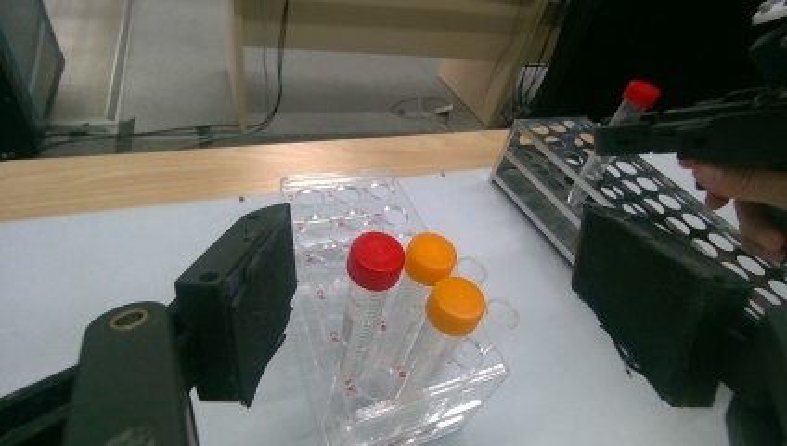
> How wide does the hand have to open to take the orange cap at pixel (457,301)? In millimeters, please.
Approximately 19 mm.
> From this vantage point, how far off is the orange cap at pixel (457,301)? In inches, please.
Approximately 5.9 in.
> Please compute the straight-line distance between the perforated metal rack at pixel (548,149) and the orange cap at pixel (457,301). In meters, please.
Approximately 0.251 m.
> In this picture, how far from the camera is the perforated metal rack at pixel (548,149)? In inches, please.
Roughly 13.9 in.
